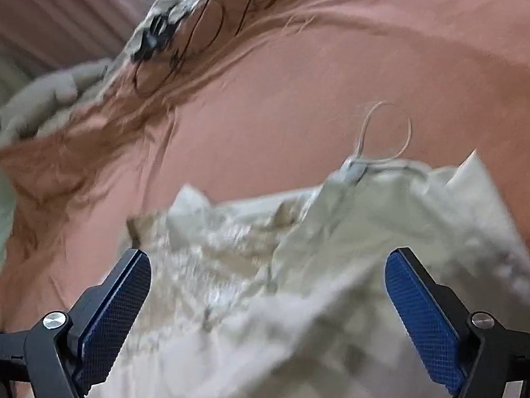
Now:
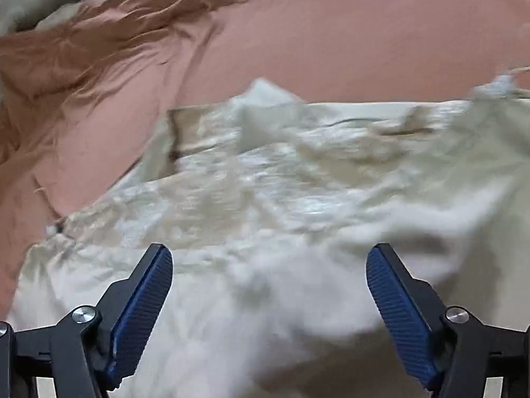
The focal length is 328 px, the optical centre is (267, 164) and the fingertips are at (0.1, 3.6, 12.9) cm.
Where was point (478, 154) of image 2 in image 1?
[342, 237]
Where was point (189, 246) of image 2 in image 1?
[143, 331]
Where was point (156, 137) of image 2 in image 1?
[120, 243]
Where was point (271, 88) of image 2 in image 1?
[192, 194]
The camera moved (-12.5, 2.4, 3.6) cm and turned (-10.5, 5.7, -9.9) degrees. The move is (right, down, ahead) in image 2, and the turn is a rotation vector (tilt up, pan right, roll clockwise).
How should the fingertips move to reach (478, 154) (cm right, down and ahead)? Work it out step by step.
In image 1: (342, 237)
Lens distortion: too large to triangulate
Estimated depth: about 20.3 cm
Right of the camera: about 15.4 cm
Down from the camera: about -0.7 cm
Offset = (right, down, depth) - fingertips = (15.4, -0.7, 20.3) - (0.1, 3.6, 12.9) = (15.3, -4.3, 7.4) cm
Would the fingertips close on that exact spot? no
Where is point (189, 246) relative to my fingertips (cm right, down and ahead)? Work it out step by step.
In image 1: (143, 331)
Lens distortion: too large to triangulate
Estimated depth: about 28.2 cm
Right of the camera: about -7.0 cm
Down from the camera: about 7.4 cm
Offset = (right, down, depth) - fingertips = (-7.0, 7.4, 28.2) - (0.1, 3.6, 12.9) = (-7.1, 3.8, 15.3) cm
Would the fingertips close on that exact spot? no
